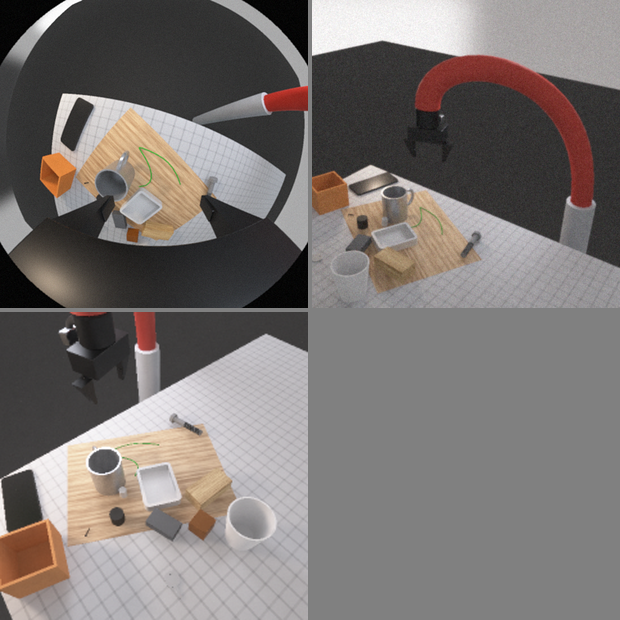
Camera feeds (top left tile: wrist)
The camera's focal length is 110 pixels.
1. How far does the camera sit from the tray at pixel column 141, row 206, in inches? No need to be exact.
12in
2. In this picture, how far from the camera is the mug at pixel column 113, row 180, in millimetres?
287mm
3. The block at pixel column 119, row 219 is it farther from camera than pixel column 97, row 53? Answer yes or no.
no
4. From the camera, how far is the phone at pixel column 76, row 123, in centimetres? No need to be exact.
26cm
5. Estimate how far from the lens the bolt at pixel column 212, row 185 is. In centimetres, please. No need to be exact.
27cm
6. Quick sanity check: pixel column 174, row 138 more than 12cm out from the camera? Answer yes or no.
yes
